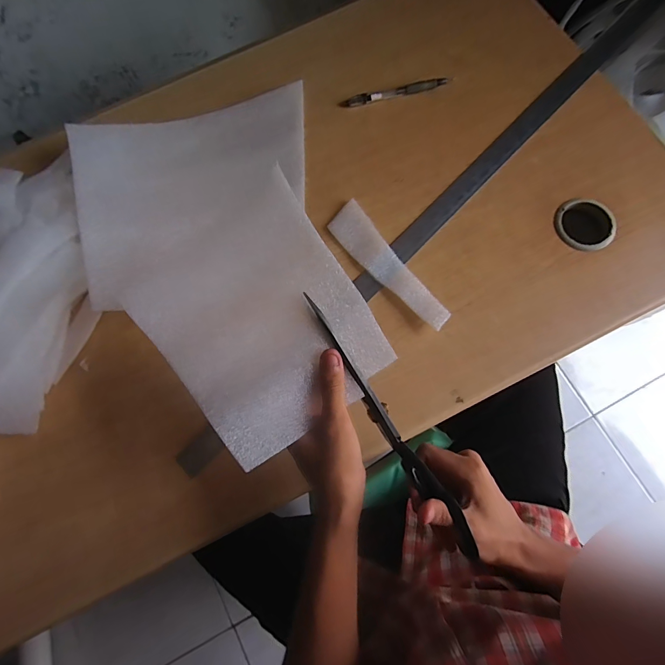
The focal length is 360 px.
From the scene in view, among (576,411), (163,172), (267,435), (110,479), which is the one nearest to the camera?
(267,435)

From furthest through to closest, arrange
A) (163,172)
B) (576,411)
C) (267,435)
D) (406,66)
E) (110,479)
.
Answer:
(576,411)
(406,66)
(163,172)
(110,479)
(267,435)

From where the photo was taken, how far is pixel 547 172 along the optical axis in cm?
44.8

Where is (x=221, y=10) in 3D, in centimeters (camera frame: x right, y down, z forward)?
(-30.0, -86.7, 97.6)

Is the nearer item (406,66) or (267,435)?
(267,435)

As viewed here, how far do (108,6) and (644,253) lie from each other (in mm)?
1224

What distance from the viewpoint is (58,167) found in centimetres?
45.2

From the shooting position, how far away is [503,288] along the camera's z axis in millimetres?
419

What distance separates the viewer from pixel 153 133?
45.4cm

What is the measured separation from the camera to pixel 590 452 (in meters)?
1.069

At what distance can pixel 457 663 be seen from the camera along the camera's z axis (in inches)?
9.71

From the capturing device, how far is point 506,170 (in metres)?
0.450

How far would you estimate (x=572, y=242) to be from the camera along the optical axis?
1.388 ft

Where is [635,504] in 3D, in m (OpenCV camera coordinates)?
(0.846, 0.480, 1.014)

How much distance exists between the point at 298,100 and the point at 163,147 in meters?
0.186

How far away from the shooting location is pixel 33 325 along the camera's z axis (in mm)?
388

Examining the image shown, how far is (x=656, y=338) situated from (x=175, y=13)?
1.660 metres

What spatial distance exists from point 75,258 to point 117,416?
181mm

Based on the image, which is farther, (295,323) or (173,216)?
(173,216)

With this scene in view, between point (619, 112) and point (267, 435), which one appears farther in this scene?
point (619, 112)

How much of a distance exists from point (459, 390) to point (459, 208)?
0.727 ft

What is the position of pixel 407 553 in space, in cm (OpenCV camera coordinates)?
(8.8, 25.9, 42.6)

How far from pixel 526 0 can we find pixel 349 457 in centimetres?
63.7
